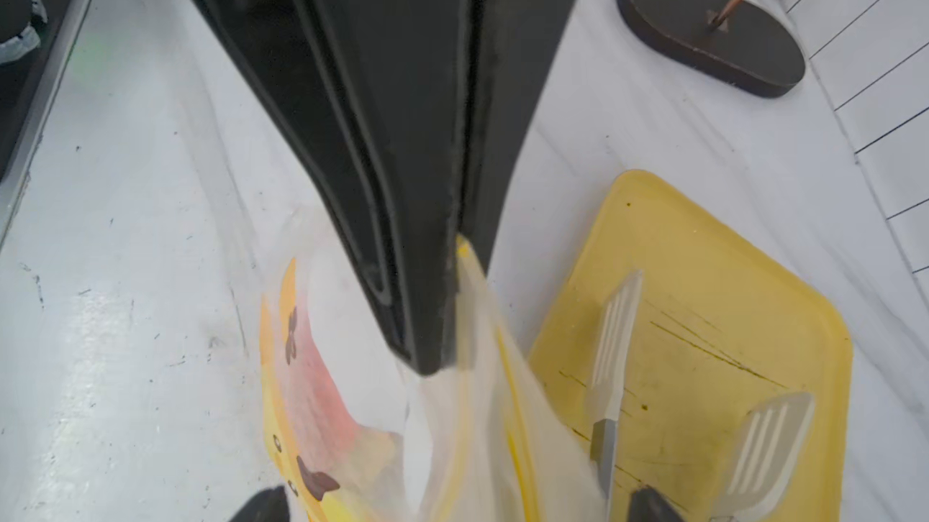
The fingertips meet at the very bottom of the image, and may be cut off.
How far should the hand move laterally to line up with the yellow tray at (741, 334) in inches?
right 8.4 inches
Distance from the jaw tips to the yellow tray along the approach axis in inches?
~9.3 inches
